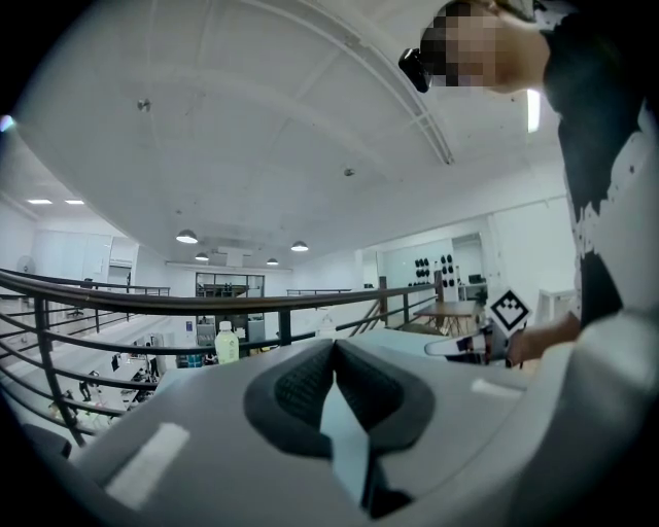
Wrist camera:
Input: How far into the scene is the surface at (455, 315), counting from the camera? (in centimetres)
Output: about 138.7 cm
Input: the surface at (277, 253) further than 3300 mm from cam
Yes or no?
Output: yes
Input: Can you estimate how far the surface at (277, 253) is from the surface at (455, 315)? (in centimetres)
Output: about 690.9 cm
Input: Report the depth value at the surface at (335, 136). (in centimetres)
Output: about 234.3 cm
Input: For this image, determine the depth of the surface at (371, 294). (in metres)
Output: about 1.236 m
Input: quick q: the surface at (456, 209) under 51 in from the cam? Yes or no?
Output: no
